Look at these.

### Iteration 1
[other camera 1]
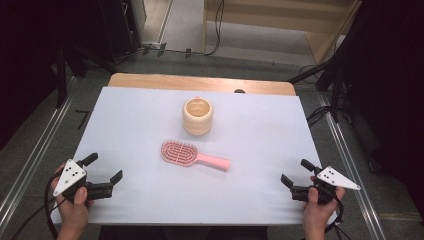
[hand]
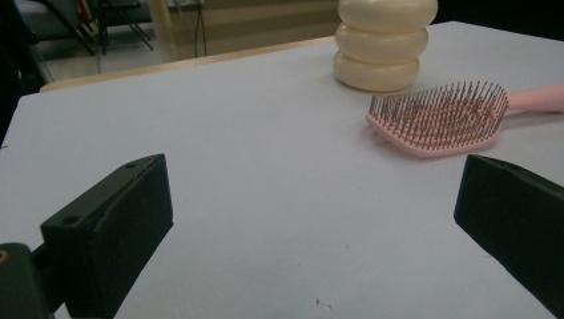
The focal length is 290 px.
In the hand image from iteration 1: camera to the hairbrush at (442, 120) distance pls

Approx. 252mm

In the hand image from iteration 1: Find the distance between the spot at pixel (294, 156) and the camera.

Approx. 235mm


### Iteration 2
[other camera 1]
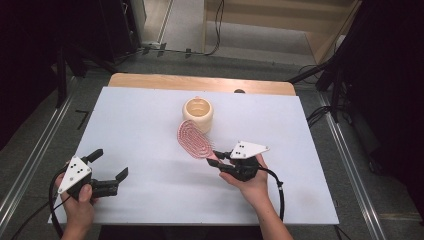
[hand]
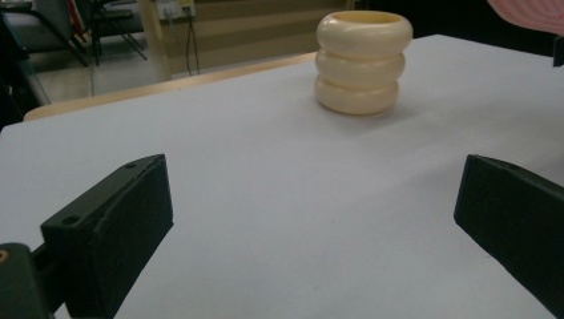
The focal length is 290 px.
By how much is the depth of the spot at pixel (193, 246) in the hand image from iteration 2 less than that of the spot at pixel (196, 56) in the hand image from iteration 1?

1330mm

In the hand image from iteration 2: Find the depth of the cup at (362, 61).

Approx. 302mm


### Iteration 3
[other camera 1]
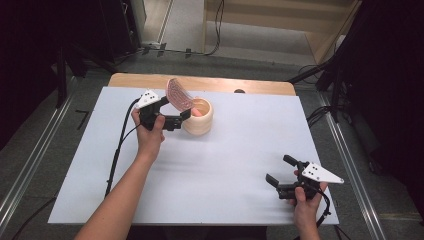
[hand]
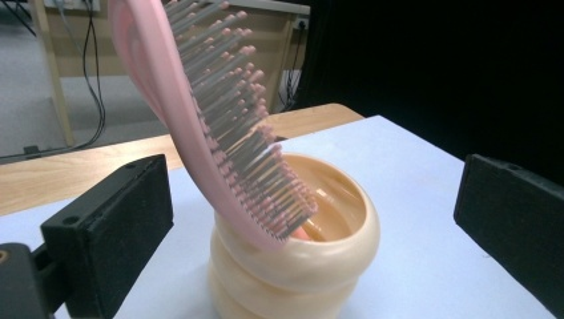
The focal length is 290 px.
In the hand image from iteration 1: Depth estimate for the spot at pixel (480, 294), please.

Approx. 140mm

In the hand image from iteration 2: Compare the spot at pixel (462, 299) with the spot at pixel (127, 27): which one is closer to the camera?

The spot at pixel (462, 299)

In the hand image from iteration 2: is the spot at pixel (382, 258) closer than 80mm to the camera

No

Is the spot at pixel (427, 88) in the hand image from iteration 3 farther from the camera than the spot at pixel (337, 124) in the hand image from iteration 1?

Yes

